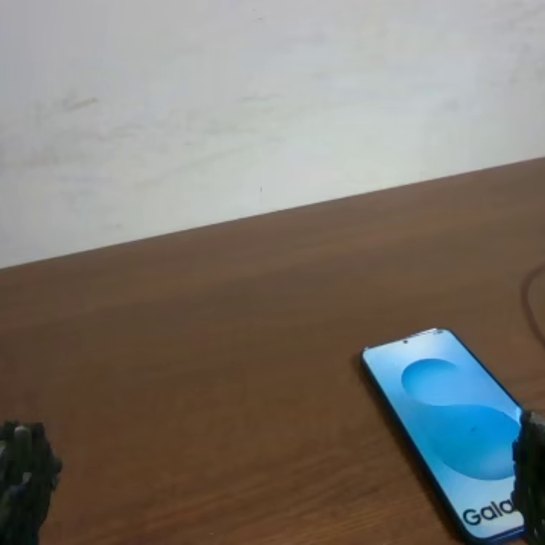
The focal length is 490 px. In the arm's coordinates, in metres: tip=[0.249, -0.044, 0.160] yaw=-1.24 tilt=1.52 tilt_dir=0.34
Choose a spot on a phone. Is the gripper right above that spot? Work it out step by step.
Phone: at (456, 409)
Going straight down, the gripper lands: below the picture
Error right in the picture: about 0.091 m
Error up in the picture: about 0.166 m
Picture right, in the arm's axes = (cos(yaw), sin(yaw)) = (cos(-1.24), sin(-1.24)) = (0.325, -0.946)
Picture up, in the arm's axes = (-sin(yaw), cos(yaw)) = (0.946, 0.325)
Move = error right * picture right + error up * picture up = 0.091 * (0.325, -0.946) + 0.166 * (0.946, 0.325) = (0.187, -0.032) m
Goal = tip + move = (0.249, -0.044) + (0.187, -0.032) = (0.436, -0.076) m
Length of the move = sqrt(0.187^2 + (-0.032)^2) = 0.190 m
Lined up (within 0.02 m)? 0.190 >= 0.02, so no
